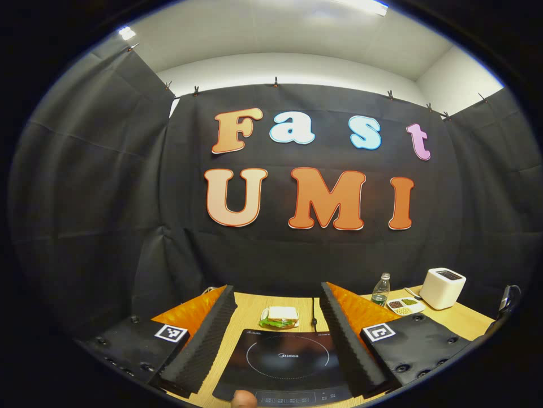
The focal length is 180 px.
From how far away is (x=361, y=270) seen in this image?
0.712m

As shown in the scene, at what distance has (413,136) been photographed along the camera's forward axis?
0.656 meters

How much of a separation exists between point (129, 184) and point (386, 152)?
117.4 centimetres

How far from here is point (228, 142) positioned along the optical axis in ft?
2.670

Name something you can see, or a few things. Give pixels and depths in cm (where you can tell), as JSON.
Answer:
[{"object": "water bottle", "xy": [380, 289]}, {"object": "snack tray", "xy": [404, 306], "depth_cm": 47.1}, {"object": "induction cooktop", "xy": [284, 362]}, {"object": "counter", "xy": [247, 309], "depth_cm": 61.1}, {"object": "white toaster", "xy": [442, 288]}, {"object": "sandwich", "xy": [279, 317], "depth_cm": 50.6}]

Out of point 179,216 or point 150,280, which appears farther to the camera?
point 179,216

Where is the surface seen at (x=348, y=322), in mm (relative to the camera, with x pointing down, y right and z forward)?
(74, 42, 73)

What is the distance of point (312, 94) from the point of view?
77.1 cm

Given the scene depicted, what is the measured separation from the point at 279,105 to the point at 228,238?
2.561 ft

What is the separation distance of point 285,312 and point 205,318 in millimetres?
599

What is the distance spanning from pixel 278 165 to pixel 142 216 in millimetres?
674

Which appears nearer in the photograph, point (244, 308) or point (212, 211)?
point (244, 308)

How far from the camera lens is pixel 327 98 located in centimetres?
76.3

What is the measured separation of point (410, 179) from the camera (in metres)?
0.659

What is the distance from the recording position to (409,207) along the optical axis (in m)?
0.657

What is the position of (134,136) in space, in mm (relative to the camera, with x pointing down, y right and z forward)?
(-353, -637, 604)

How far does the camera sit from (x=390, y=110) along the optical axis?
0.698 metres
